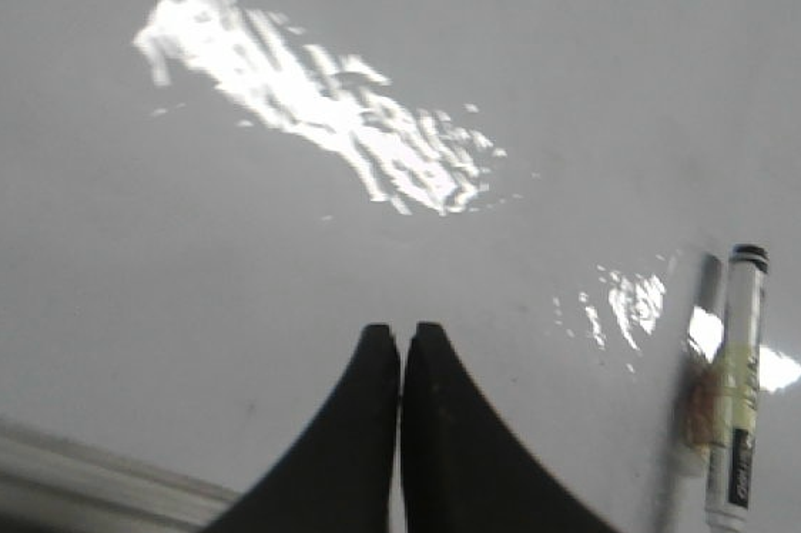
lateral/vertical alignment correction for the marker at pixel (736, 398)
[cm]

Right by 13.3 cm and down by 10.9 cm.

What direction, left or right, puts the gripper in line with the rail at pixel (79, 490)?

Left.

How far forward, along the gripper's axis, is the rail at pixel (79, 490) from the tips of the jaws? [cm]

Roughly 3.5 cm.

In the wrist camera's image, what's the vertical gap between the rail at pixel (79, 490) and the gripper's pointing direction? [cm]

Down by 5.7 cm.

What's the remaining forward stroke to the marker at pixel (736, 398)? [cm]

Roughly 13.3 cm.

